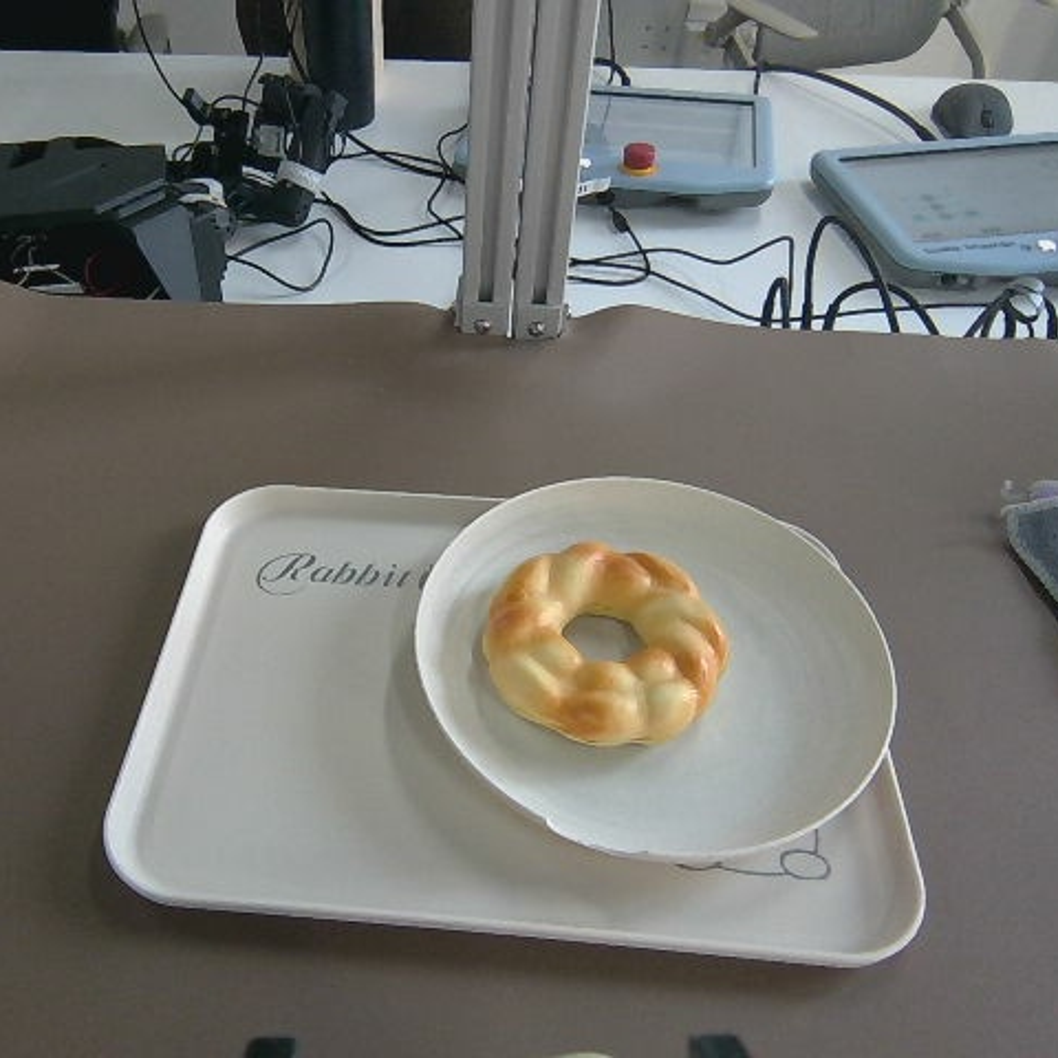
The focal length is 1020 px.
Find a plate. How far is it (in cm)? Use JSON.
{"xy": [787, 743], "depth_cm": 42.5}
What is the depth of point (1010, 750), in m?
0.43
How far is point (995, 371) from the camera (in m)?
0.61
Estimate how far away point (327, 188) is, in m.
1.01
